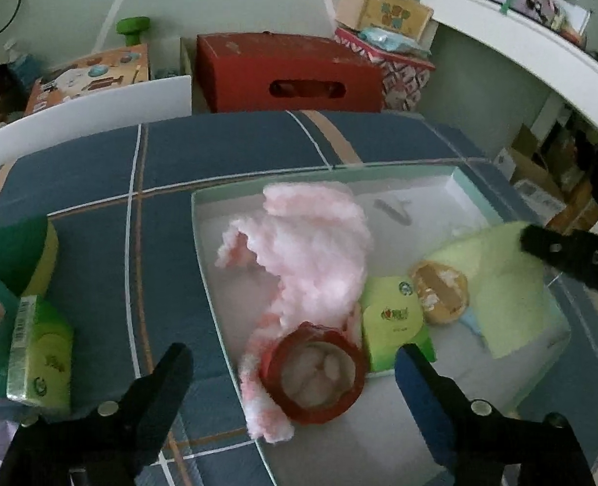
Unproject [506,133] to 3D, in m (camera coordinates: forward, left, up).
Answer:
(1.257, -1.116, 0.618)

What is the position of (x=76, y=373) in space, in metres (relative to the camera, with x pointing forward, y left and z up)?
(0.142, 0.146, -0.082)

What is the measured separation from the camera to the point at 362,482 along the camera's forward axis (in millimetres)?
135

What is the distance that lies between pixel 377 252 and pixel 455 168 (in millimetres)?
174

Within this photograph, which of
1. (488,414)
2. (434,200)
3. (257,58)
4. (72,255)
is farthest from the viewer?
(257,58)

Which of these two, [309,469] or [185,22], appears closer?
[309,469]

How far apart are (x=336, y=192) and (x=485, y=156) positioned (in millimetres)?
401

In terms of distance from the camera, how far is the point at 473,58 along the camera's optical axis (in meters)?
0.841

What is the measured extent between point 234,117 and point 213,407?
34.0 centimetres

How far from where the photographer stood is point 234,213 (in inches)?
9.51

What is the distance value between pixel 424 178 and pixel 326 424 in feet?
0.892

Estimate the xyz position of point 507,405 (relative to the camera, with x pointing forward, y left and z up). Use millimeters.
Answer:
(171, -170, -126)

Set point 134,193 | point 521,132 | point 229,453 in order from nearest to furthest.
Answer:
point 229,453, point 134,193, point 521,132

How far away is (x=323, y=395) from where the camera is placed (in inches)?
6.30

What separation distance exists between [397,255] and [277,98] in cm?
36.9

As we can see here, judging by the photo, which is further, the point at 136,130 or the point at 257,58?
the point at 257,58

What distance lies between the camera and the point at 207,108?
0.488 meters

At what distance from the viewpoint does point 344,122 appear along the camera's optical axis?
1.327 ft

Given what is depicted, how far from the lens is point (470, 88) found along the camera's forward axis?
957mm

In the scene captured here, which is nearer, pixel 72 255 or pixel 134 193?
pixel 72 255

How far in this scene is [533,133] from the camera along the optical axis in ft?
4.170

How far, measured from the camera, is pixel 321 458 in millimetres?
143
